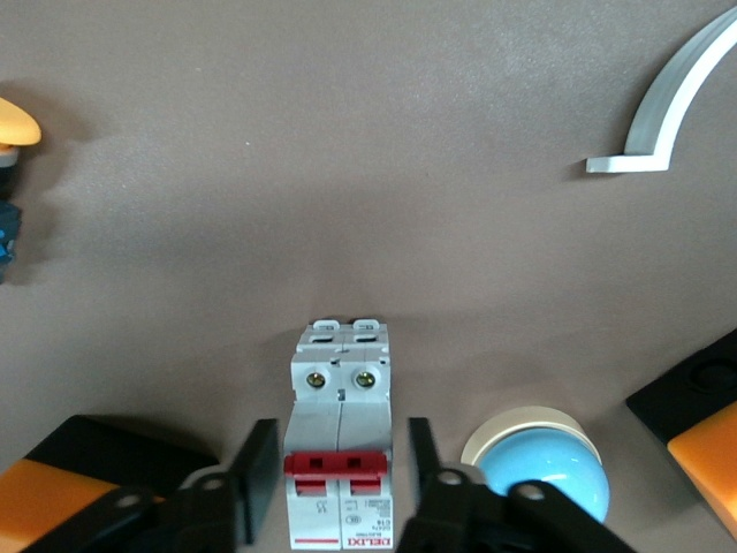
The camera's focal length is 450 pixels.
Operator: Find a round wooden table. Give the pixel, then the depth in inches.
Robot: Can't see any round wooden table.
Operator: Find the breaker and give the pixel.
Robot: (340, 451)
